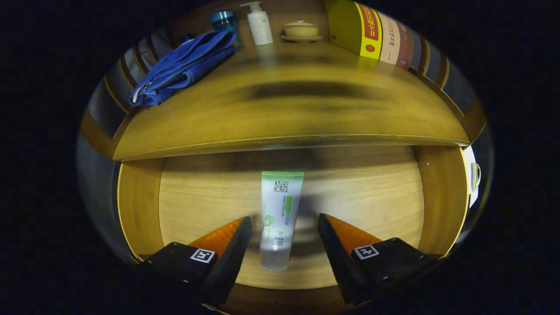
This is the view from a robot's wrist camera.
- Give me the range from the camera to the surface at (363, 202). [centimeters]
- From the lens, the surface at (363, 202) is about 12.9 cm away.
- Measure how far the surface at (187, 215) and the surface at (173, 100) are from each other. [centimeters]
- Measured point to point, the surface at (187, 215) and the surface at (173, 100) are 16.8 cm apart.
- Quick check: how far is the surface at (388, 242) from the surface at (363, 202)? [centimeters]
- Measured in 3D, the distance from the surface at (388, 242) to the surface at (363, 202) is 7.0 cm.
- How distant is the surface at (382, 206) from the surface at (371, 247)? [centimeters]
- The distance of the surface at (371, 247) from the surface at (382, 206) is about 8.2 cm.
- Am I right that the surface at (371, 247) is closer to the camera than the surface at (403, 171), or not? Write 1 for yes and 0 for no.
- 1
- At what distance from the camera does the surface at (388, 242) appear? [centimeters]
- The picture puts the surface at (388, 242) at a depth of 6.2 cm.
